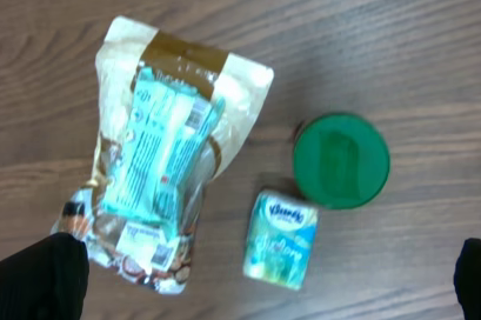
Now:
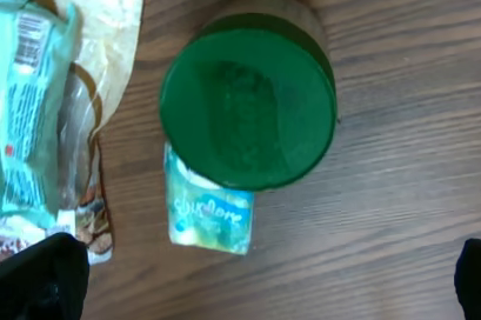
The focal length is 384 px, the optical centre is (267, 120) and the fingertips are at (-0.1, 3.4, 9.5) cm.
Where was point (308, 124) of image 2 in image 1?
[373, 171]
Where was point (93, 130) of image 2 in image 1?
[208, 181]
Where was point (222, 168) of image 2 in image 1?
[322, 193]
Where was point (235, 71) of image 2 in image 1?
[340, 137]
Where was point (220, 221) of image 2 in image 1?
[286, 258]
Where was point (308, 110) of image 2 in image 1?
[374, 163]
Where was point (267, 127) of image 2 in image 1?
[352, 171]
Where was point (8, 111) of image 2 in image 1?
[172, 154]
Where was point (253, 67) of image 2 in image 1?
[350, 136]
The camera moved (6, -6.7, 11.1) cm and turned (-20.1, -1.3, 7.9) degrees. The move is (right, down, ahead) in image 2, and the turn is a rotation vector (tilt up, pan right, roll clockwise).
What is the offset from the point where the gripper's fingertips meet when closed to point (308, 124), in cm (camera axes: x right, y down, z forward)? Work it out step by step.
Same point in image 1: (373, 171)
Lens distortion: small
Without the rotation = (373, 171) rotated by (20.1, 1.3, -7.9) degrees = (382, 19)
Shift in y = 19 - 124 = -105 px
Pixels from centre = 19 - 120 = -101 px
Depth = (focal length · move down - pixels from centre · move ahead) / shift = (384 · (-6.7) - (-101) · 11.1) / (-105) = (-2572.8 - (-1121.1)) / (-105) = -1451.7 / (-105) = 13.8 cm
Right of the camera = (x - centre x) · depth / focal length = (308 - 267) · 13.8 / 384 = 1.5 cm
Down from the camera = (y - centre y) · depth / focal length = (124 - 120) · 13.8 / 384 = 0.1 cm
Offset = (right, down, depth) - fingertips = (1.5, 0.1, 13.8) - (-0.1, 3.4, 9.5) = (1.6, -3.3, 4.3) cm
Between the fingers? no
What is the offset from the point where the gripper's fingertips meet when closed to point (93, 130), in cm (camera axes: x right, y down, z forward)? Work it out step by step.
Same point in image 1: (208, 181)
Lens distortion: small
Without the rotation = (208, 181) rotated by (20.1, 1.3, -7.9) degrees = (216, 52)
Shift in x = 216 - 93 = 123 px
Pixels from centre = 216 - 267 = -51 px
Depth = (focal length · move right - pixels from centre · move ahead) / shift = (384 · 6 - (-51) · 11.1) / 123 = (2304 - (-566.1)) / 123 = 2870.1 / 123 = 23.3 cm
Right of the camera = (x - centre x) · depth / focal length = (93 - 267) · 23.3 / 384 = -10.6 cm
Down from the camera = (y - centre y) · depth / focal length = (130 - 120) · 23.3 / 384 = 0.6 cm
Offset = (right, down, depth) - fingertips = (-10.6, 0.6, 23.3) - (-0.1, 3.4, 9.5) = (-10.5, -2.8, 13.8) cm
Between the fingers? no
